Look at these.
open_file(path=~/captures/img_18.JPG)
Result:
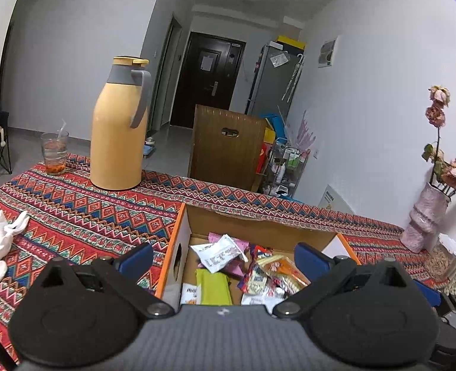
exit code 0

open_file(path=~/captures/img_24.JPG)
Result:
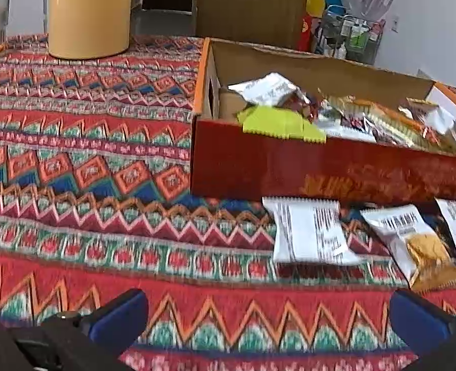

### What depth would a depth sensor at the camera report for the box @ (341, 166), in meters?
In this image, the depth of the box @ (341, 166) is roughly 0.28m.

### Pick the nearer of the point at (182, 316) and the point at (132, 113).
Of the point at (182, 316) and the point at (132, 113), nearest the camera position is the point at (182, 316).

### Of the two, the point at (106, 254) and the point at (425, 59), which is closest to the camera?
Of the point at (106, 254) and the point at (425, 59), the one in front from the camera's view is the point at (106, 254).

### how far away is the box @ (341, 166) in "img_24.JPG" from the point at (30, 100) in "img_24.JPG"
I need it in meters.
The box @ (341, 166) in "img_24.JPG" lies at a distance from the point at (30, 100) in "img_24.JPG" of about 0.37m.

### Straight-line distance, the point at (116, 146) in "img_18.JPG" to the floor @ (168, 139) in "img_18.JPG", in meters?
The floor @ (168, 139) in "img_18.JPG" lies at a distance from the point at (116, 146) in "img_18.JPG" of about 3.30m.

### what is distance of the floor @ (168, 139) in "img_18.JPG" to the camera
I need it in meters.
The floor @ (168, 139) in "img_18.JPG" has a depth from the camera of 3.58m.

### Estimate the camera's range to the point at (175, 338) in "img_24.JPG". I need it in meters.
From where the picture was taken, the point at (175, 338) in "img_24.JPG" is about 0.20m away.

